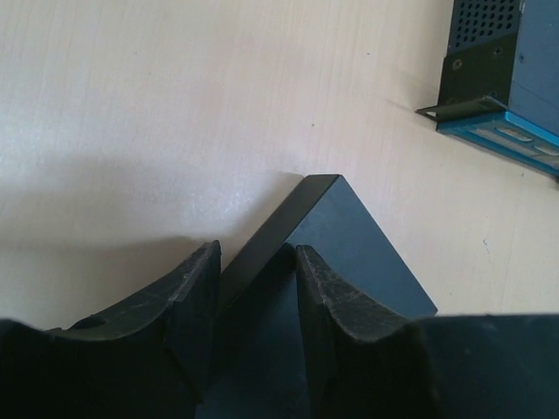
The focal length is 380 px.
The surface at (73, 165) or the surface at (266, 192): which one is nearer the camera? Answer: The surface at (73, 165)
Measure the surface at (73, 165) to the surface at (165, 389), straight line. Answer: 9.3 centimetres
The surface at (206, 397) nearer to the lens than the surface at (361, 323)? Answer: No
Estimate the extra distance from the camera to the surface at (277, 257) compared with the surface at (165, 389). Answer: 7.1 centimetres
